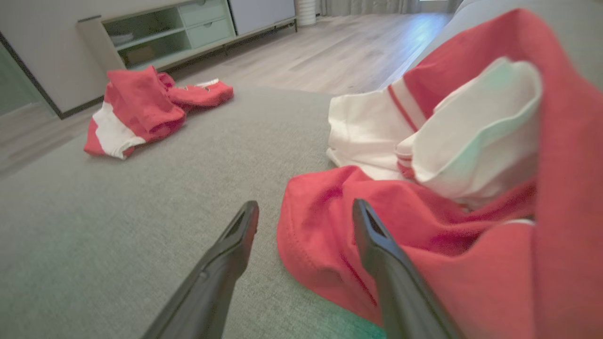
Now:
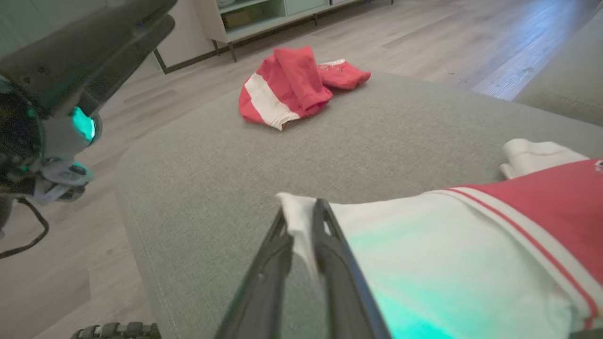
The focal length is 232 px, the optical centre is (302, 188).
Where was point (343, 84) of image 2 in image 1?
[202, 101]
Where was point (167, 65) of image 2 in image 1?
[63, 109]
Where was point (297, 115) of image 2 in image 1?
[143, 139]
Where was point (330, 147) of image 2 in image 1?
[171, 168]
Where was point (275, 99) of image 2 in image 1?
[122, 125]
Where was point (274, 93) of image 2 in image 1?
[120, 120]
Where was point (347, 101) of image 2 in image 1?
[206, 118]
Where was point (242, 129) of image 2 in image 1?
[85, 165]
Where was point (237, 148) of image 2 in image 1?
[70, 188]
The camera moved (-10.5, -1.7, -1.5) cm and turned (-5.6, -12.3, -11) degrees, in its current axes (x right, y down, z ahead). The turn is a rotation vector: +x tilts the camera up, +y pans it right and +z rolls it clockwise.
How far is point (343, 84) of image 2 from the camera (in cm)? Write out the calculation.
Same point in image 1: (202, 101)
Lens distortion: small
Corrected for the turn = (202, 101) rotated by (5.6, 12.3, 11) degrees = (273, 67)
Parallax in x = 273 - 343 = -70 px
Pixels from centre = 273 - 302 = -29 px
Depth = (focal length * move right - pixels from centre * move ahead) / parallax = (232 * (-10.5) - (-29) * (-1.5)) / (-70) = (-2436 - 43.5) / (-70) = -2479.5 / (-70) = 35.4 cm
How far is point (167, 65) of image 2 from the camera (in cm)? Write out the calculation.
Same point in image 1: (63, 109)
Lens distortion: too large to triangulate
Depth by eye ~ 176.2 cm
